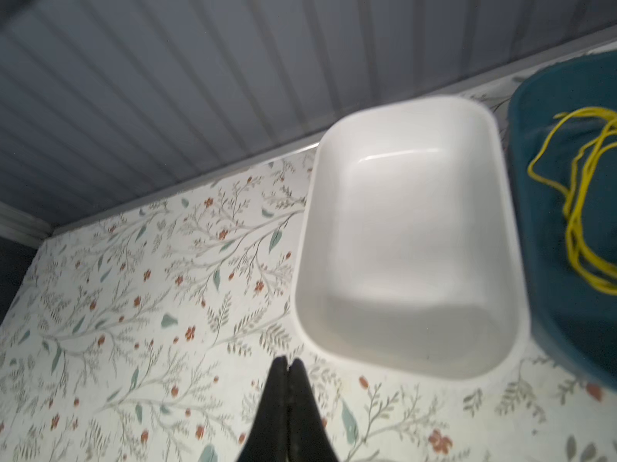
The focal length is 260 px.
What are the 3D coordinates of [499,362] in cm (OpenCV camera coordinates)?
(11.4, 7.4, 16.6)

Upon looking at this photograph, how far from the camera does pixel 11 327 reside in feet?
1.532

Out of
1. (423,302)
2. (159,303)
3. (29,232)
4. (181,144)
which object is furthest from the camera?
(29,232)

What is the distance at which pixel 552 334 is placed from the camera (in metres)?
0.164

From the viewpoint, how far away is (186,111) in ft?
1.245

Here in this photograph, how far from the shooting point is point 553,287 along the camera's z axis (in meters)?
0.221

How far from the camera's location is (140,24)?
0.281 meters

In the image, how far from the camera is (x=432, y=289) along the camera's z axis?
0.252 metres

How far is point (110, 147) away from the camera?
0.426 meters

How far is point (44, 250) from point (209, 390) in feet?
1.871

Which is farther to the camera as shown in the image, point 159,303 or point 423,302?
point 159,303

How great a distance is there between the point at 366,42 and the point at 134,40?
0.931ft

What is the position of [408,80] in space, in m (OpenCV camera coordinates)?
(0.137, -0.196, 0.368)

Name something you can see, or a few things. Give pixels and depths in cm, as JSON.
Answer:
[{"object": "white plastic tub", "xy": [405, 240], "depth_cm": 28.1}, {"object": "teal plastic tub", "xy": [589, 87], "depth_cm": 24.4}]

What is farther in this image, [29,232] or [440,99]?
[29,232]

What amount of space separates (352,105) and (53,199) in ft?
2.151

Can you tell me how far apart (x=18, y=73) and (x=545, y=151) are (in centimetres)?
62.8

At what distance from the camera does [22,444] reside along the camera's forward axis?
0.339 metres
